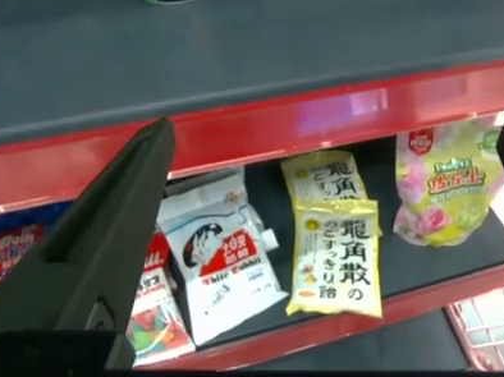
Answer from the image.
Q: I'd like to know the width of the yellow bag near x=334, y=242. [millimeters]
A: 123 mm, roughly.
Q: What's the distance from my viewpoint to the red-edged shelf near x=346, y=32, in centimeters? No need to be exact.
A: That's 32 cm.
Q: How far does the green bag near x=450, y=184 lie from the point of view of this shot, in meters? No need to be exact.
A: Its depth is about 0.60 m.
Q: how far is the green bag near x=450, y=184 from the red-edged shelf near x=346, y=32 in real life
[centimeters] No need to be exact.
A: roughly 35 cm
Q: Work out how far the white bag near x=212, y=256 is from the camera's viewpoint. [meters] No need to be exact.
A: 0.60 m from the camera.
